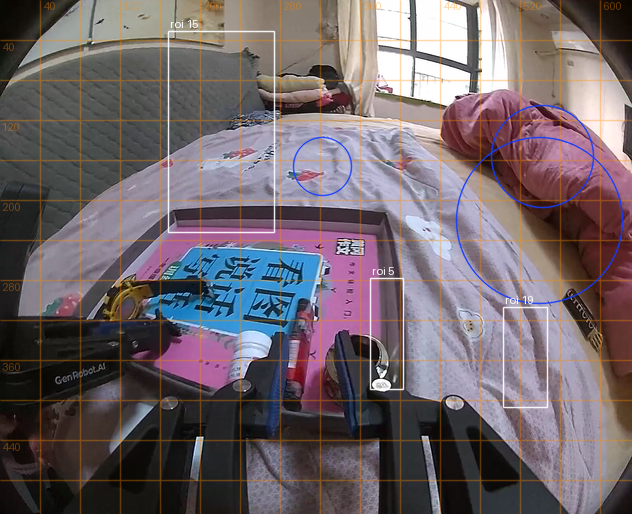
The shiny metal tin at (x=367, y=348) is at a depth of 13.5 centimeters.
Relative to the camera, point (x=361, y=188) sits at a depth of 40.8 centimeters.
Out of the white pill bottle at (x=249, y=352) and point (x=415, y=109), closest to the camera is the white pill bottle at (x=249, y=352).
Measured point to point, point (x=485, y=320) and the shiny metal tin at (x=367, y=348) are 14.1 centimeters apart.
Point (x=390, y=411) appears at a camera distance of 6.4 centimeters.
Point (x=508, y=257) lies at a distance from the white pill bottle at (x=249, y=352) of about 34.1 centimeters.
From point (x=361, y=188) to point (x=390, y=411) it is 40.3 centimeters.
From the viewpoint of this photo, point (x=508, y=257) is 25.7 centimeters away.
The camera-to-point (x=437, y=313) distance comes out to 20.0 centimeters.
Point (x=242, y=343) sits 14.6 centimeters from the camera.
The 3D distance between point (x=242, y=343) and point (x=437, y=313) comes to 16.8 centimeters.
